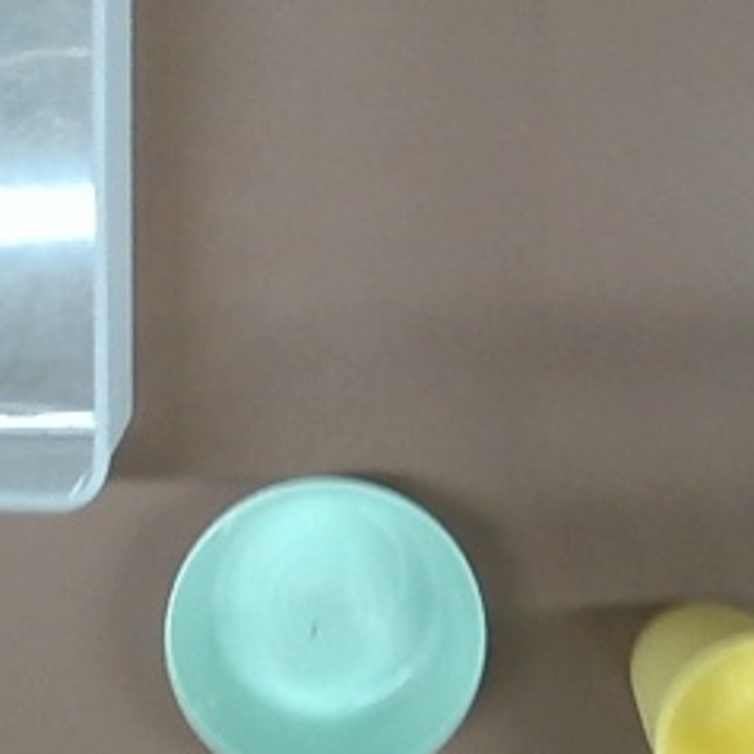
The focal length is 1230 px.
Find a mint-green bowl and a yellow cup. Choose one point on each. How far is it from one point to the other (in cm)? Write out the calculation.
Mint-green bowl: pixel (324, 613), depth ≈ 49.9 cm
Yellow cup: pixel (746, 704), depth ≈ 49.3 cm
Offset in the image plane ≈ 17.4 cm
Depth offset = 49.9 - 49.3 = 0.6 cm
Straight-line distance = sqrt(offset in the image plane^2 + depth offset^2) = sqrt(17.4^2 + 0.6^2) = 17.4 cm
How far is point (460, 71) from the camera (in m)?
0.479
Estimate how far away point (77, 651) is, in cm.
50.0
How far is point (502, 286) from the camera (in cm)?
48.8
